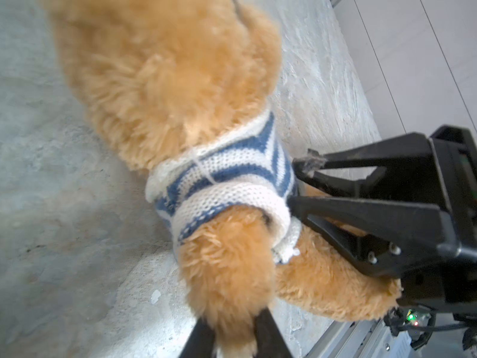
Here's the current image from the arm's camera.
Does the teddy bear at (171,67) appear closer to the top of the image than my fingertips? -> Yes
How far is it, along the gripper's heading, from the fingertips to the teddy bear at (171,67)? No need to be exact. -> About 2 cm
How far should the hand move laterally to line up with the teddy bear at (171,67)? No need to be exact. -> Left: 2 cm
